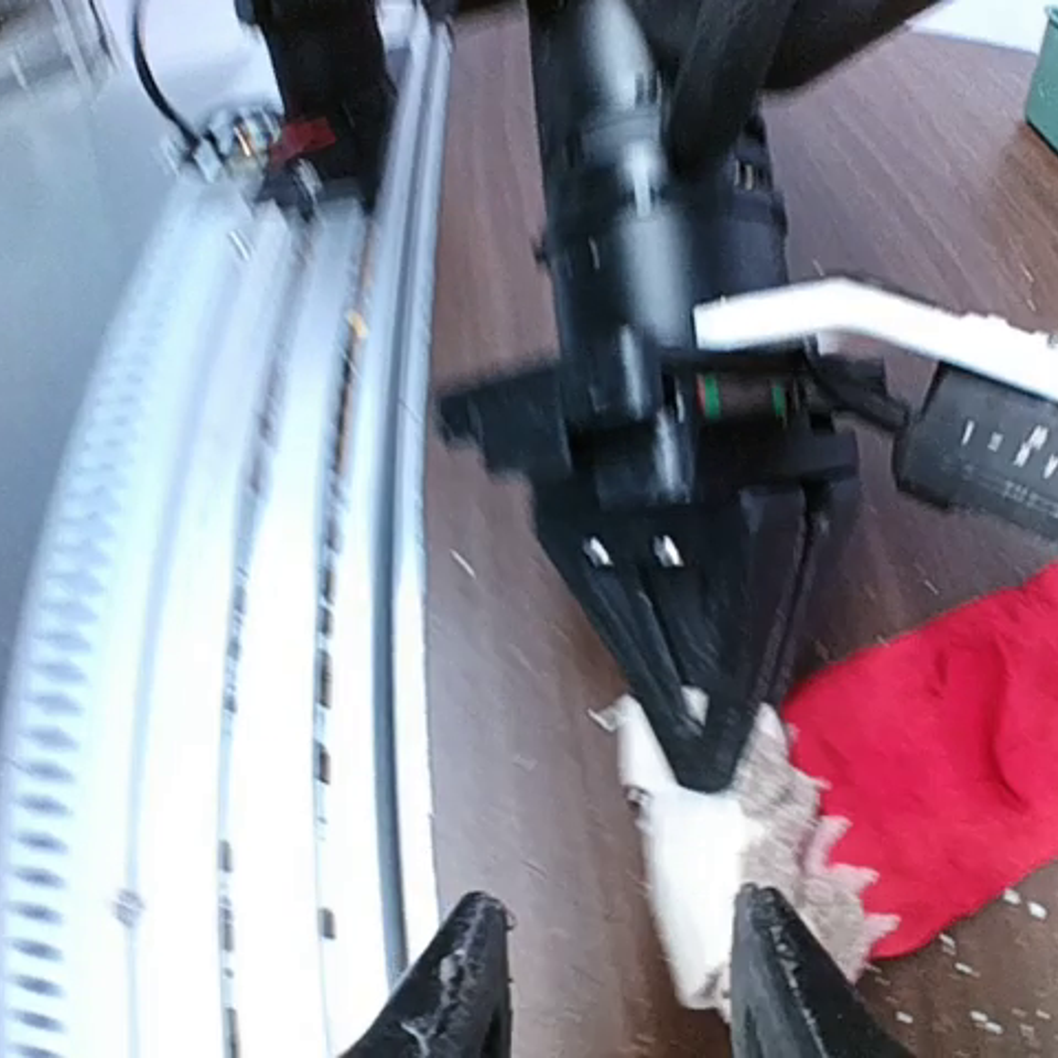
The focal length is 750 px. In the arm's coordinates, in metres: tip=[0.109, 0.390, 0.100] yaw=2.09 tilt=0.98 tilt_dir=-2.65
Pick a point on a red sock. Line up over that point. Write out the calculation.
Red sock: pixel (975, 743)
Where the gripper would land: (611, 940)
Error right in the picture: about 0.103 m
Error up in the picture: about 0.045 m
Picture right, in the arm's axes = (cos(yaw), sin(yaw)) = (cos(2.09), sin(2.09)) = (-0.496, 0.868)
Picture up, in the arm's axes = (-sin(yaw), cos(yaw)) = (-0.868, -0.496)
Move = error right * picture right + error up * picture up = 0.103 * (-0.496, 0.868) + 0.045 * (-0.868, -0.496) = (-0.090, 0.067) m
Target = tip + move = (0.109, 0.390) + (-0.090, 0.067) = (0.019, 0.457) m
Length of the move = sqrt((-0.090)^2 + 0.067^2) = 0.112 m
Lined up to begin with (within 0.02 m)? 0.112 >= 0.02, so no
